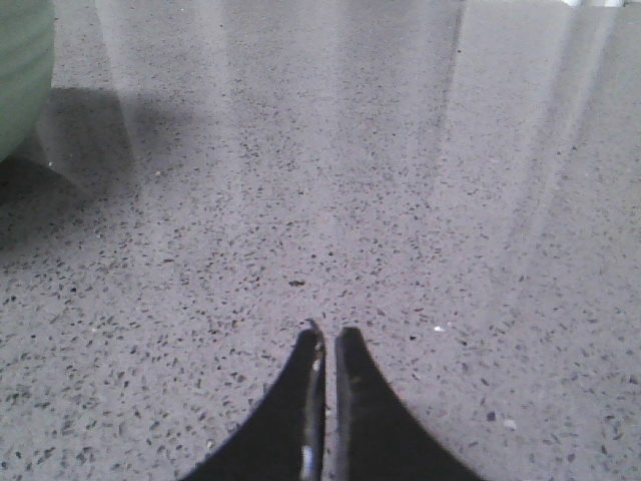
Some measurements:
Give the 3D distance separating point 87,235 and point 355,461.
a. 0.185 m
b. 0.400 m
a
Give the 3D distance separating point 60,181 and point 564,200.
a. 0.522 m
b. 0.120 m
c. 0.250 m
c
Give the 3D distance separating point 154,106 and point 258,66.
a. 0.212 m
b. 0.101 m
c. 0.944 m
d. 0.448 m
b
Point 355,461 — depth?
a. 0.065 m
b. 0.122 m
a
Distance from camera to point 258,66: does it exceed 0.22 m?
a. Yes
b. No
a
